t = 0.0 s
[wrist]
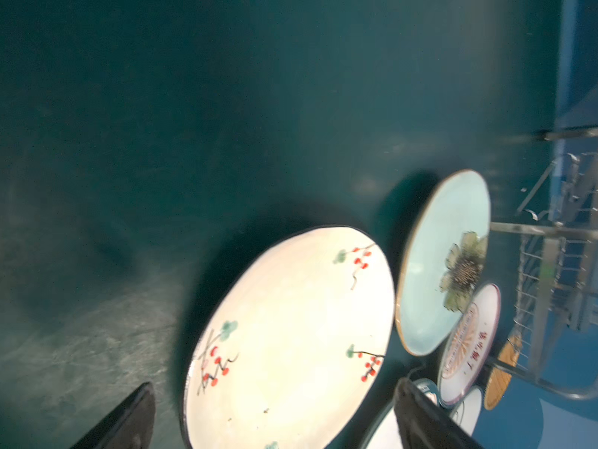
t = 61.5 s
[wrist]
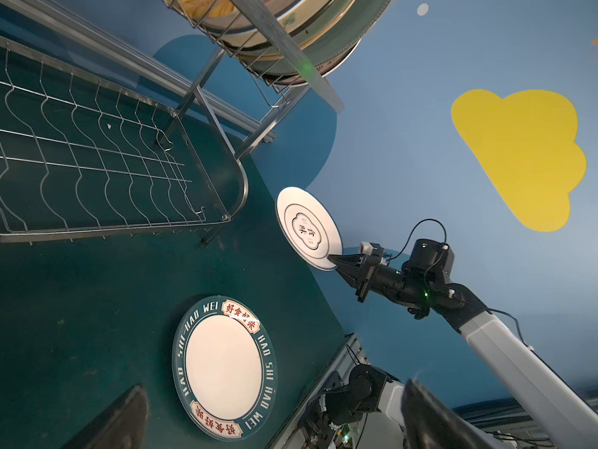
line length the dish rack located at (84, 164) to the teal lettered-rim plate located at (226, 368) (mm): 360
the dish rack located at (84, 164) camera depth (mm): 356
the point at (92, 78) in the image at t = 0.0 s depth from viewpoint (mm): 104
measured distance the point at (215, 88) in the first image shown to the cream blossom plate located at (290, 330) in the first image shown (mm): 156
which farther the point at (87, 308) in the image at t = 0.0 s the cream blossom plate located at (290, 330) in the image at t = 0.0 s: cream blossom plate located at (290, 330) in the image at t = 0.0 s
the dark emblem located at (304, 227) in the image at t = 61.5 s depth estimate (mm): 545
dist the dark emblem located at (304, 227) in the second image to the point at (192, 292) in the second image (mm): 260
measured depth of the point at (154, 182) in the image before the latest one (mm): 123
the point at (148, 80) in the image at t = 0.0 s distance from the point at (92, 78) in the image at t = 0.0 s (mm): 22
